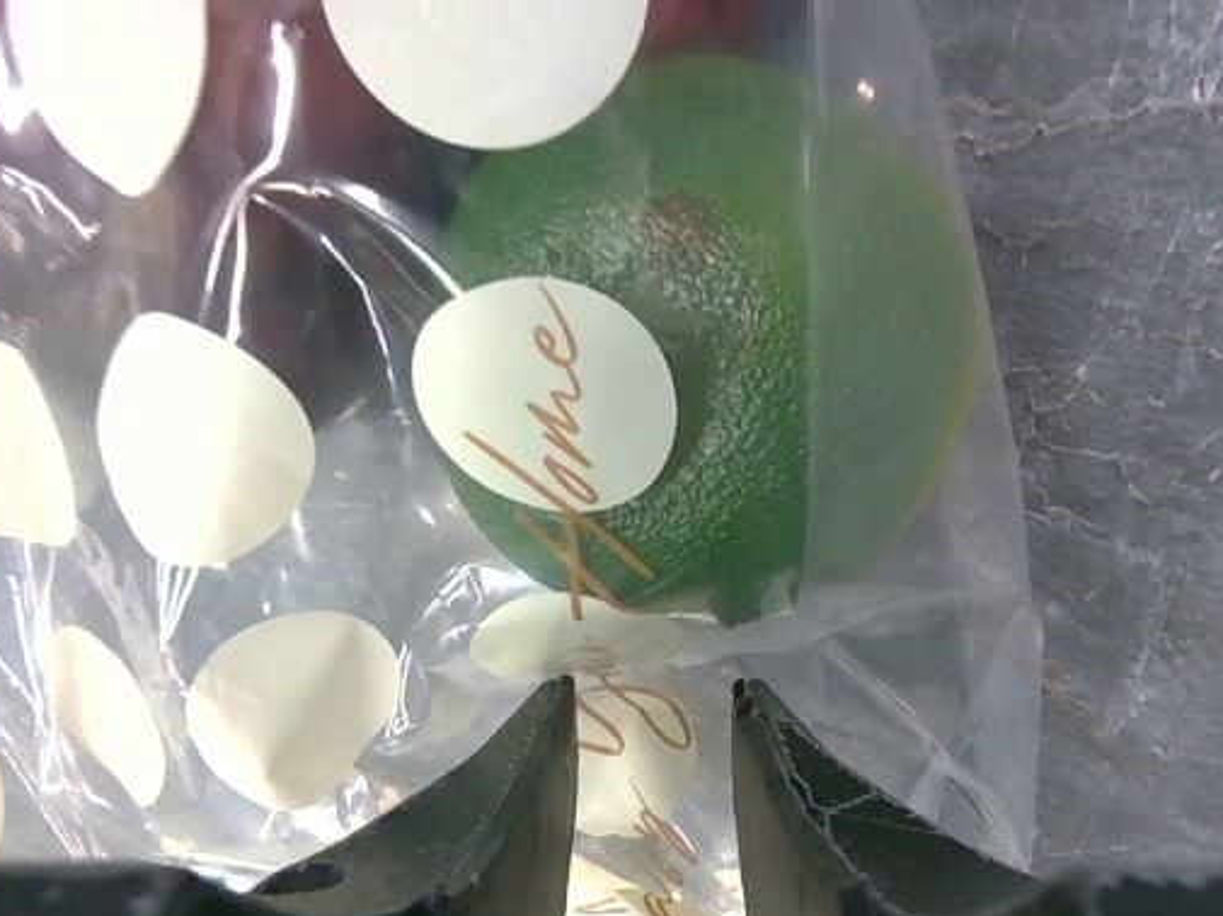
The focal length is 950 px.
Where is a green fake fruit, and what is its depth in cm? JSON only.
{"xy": [773, 231], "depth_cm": 9.8}
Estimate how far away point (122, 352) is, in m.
0.10
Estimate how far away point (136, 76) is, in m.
0.09
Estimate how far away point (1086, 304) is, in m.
0.15
